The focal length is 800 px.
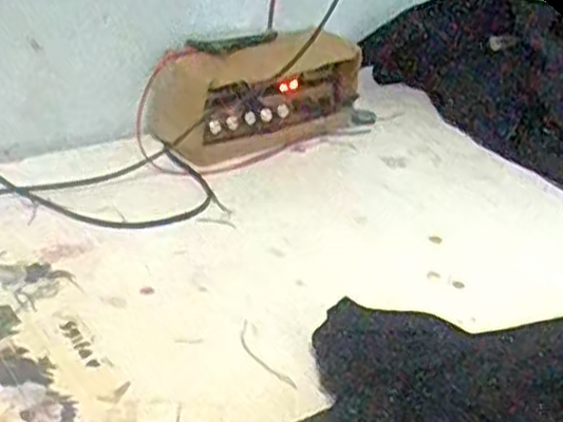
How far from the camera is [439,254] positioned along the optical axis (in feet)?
1.891

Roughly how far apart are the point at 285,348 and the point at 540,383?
5.76 inches

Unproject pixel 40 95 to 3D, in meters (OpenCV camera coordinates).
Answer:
(-0.199, -0.095, 0.658)

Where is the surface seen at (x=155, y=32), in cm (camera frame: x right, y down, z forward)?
(-10.8, -15.4, 68.9)

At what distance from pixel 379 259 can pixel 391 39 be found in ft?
1.098

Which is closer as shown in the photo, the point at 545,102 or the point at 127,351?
the point at 127,351

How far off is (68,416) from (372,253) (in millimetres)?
246

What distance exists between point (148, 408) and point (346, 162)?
33.0 centimetres

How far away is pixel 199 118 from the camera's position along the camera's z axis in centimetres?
65.1

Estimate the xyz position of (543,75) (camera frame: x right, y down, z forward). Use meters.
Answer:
(0.235, -0.122, 0.720)

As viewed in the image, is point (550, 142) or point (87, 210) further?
point (550, 142)

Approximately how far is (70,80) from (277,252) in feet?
0.794

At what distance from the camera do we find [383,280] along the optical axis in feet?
1.800

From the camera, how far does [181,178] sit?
632 millimetres

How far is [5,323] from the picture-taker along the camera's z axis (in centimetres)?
47.7

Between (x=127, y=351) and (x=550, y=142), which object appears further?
(x=550, y=142)

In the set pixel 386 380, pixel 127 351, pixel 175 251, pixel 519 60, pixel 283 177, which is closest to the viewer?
pixel 386 380

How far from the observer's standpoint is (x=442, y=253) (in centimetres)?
57.9

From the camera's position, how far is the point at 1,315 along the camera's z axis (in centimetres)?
48.3

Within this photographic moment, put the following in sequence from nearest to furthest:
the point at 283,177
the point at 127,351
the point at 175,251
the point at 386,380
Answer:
the point at 386,380
the point at 127,351
the point at 175,251
the point at 283,177

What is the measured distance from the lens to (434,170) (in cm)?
69.2

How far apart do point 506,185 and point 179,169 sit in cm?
27.5

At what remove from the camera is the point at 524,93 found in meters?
0.736
